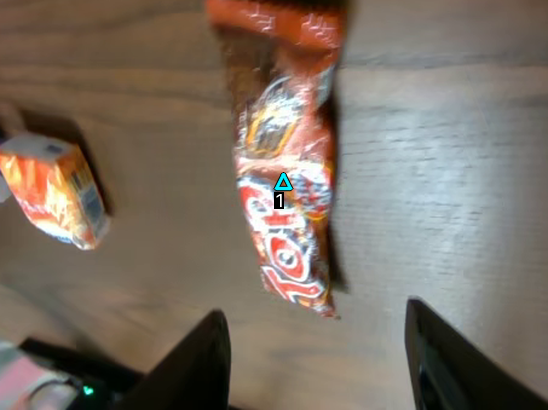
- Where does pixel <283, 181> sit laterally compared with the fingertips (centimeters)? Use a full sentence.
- Measured left/right from the fingertips, pixel <283, 181> sits 1.0 cm to the left.
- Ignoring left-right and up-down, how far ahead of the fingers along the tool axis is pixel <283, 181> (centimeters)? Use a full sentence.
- Counting only the direction the gripper points, pixel <283, 181> is ahead of the jaw tips by 8.6 cm.
